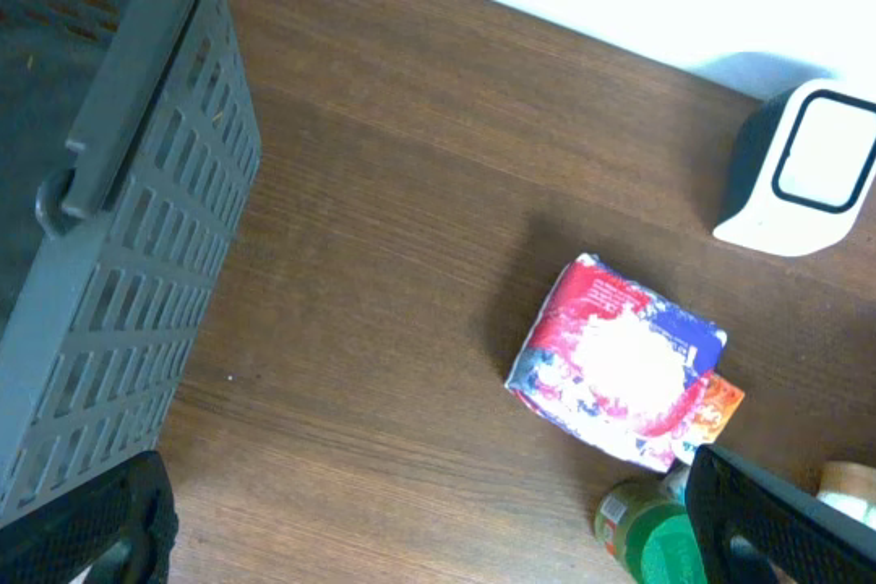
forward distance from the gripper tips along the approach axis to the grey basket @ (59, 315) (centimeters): 9.3
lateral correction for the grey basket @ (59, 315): left
